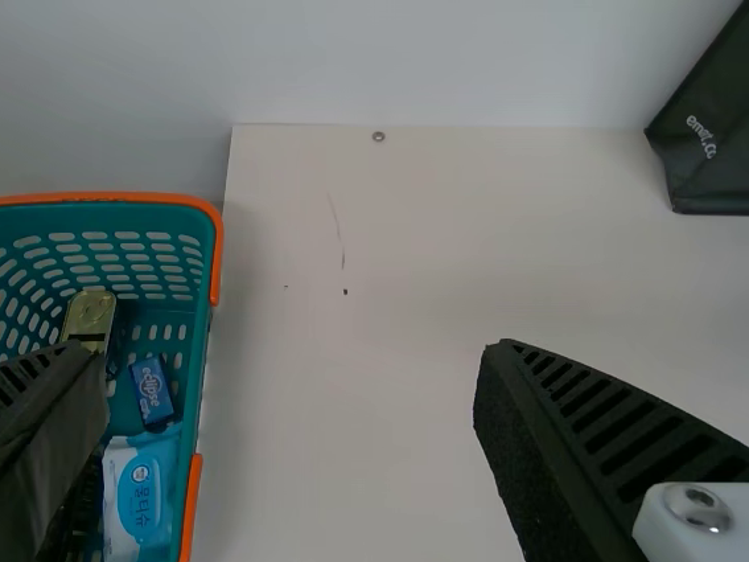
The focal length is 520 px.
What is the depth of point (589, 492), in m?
0.074
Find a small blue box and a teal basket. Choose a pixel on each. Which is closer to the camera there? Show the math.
Small blue box: at (148, 370), depth ≈ 58.4 cm
Teal basket: at (4, 265), depth ≈ 52.4 cm
Compare the depths: 52.4 < 58.4
Answer: teal basket
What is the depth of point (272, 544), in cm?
40.2
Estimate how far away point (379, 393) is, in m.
0.456
